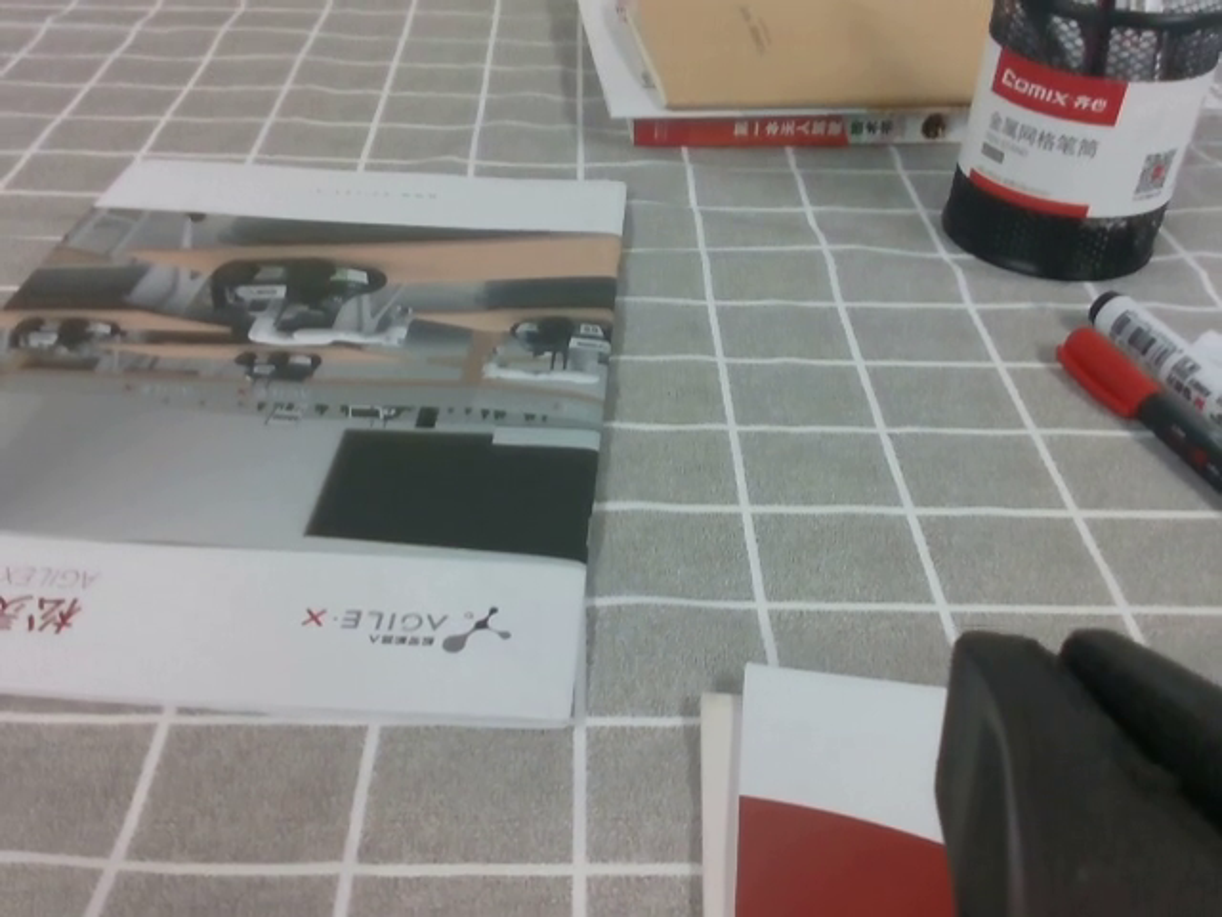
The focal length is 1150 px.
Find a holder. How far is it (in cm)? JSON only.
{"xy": [1079, 134], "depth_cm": 41.0}
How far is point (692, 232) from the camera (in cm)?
46.5
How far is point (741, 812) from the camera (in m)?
0.252
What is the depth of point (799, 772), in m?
0.260
